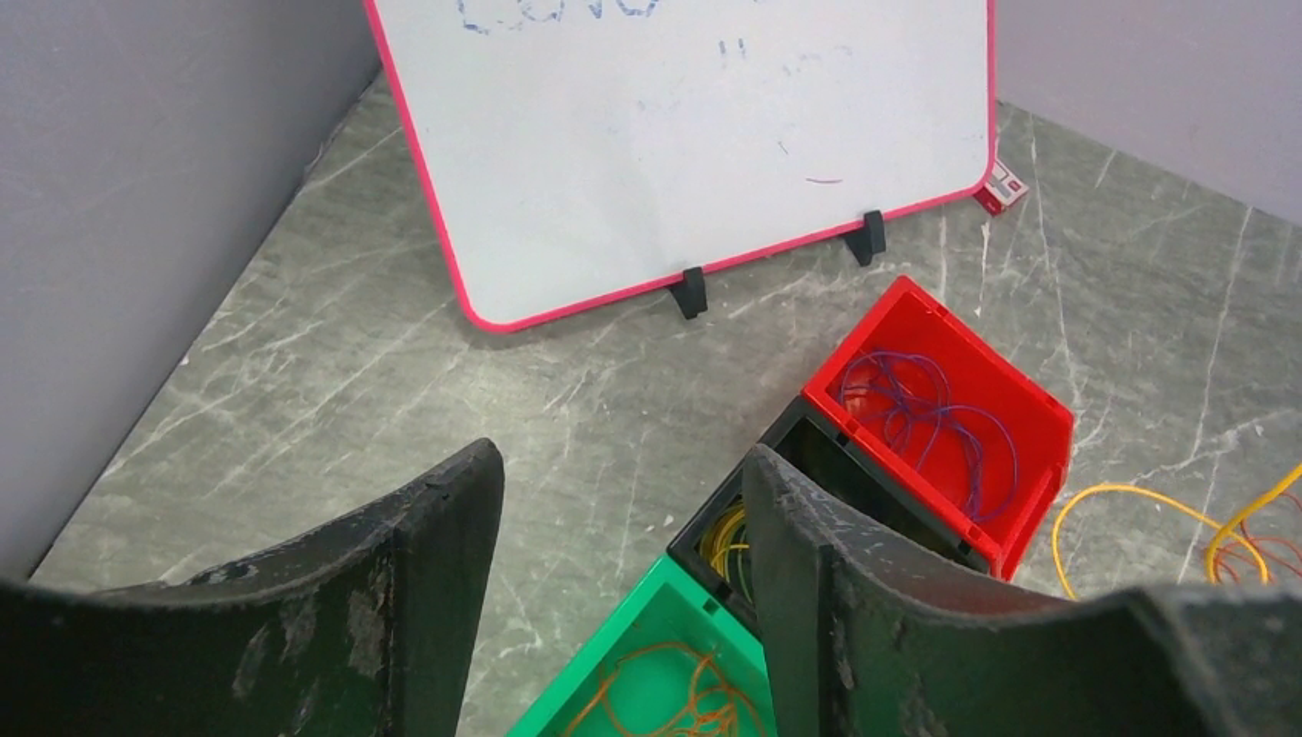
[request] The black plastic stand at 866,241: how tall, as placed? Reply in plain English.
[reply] The black plastic stand at 866,241 rises 4.3 cm from the work surface.
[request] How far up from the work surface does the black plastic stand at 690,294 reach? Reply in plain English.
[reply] The black plastic stand at 690,294 stands 3.7 cm high.
